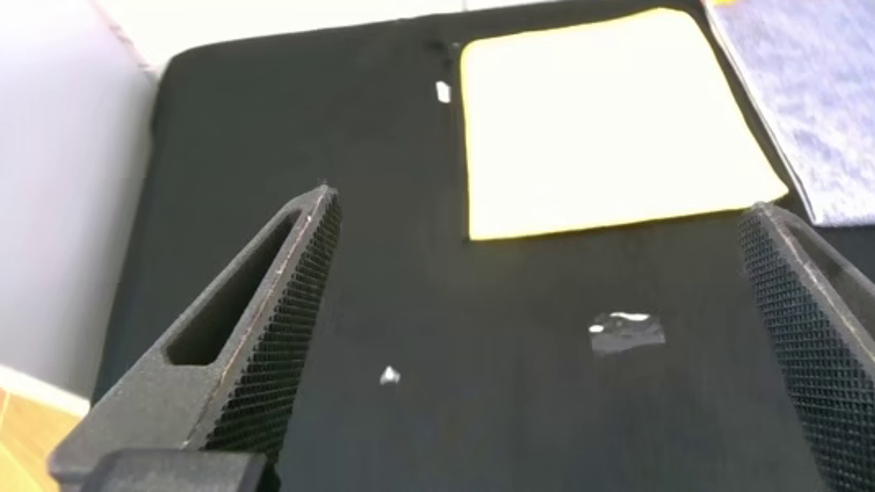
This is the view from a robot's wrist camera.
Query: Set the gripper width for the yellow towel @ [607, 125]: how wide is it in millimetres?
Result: 288
